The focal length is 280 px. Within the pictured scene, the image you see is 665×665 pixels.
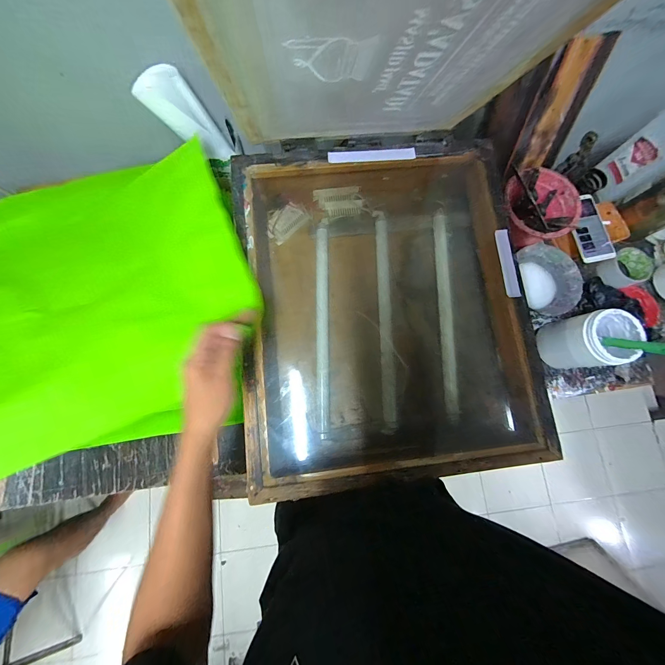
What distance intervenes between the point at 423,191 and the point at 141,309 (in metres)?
0.63

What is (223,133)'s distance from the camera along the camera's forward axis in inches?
22.98

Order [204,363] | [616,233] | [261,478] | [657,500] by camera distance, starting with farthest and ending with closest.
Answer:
[657,500]
[616,233]
[261,478]
[204,363]

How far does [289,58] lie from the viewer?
26.3cm

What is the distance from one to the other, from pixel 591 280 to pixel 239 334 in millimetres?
770

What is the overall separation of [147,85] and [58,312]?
395 mm

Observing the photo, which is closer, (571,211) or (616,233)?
(571,211)

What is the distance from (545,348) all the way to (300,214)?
60.1cm

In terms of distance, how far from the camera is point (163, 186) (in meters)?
0.51

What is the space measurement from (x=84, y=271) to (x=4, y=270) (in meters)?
0.13

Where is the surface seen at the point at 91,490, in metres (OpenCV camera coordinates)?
(-0.478, 0.313, 0.555)

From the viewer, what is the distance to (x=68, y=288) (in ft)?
1.55

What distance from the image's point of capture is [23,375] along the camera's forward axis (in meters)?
0.44

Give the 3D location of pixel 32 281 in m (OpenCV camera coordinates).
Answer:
(-0.508, -0.086, 0.475)

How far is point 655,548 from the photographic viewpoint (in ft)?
4.04

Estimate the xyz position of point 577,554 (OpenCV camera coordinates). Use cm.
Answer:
(101.1, 91.8, 115.5)

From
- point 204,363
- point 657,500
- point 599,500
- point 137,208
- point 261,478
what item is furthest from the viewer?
point 599,500

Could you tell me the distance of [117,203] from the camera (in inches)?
20.09

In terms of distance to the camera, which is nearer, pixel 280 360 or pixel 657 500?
pixel 280 360

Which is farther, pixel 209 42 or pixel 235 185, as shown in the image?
pixel 235 185

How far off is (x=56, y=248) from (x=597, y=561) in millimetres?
1977

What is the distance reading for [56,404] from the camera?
44.0 centimetres

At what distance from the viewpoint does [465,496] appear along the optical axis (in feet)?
4.34
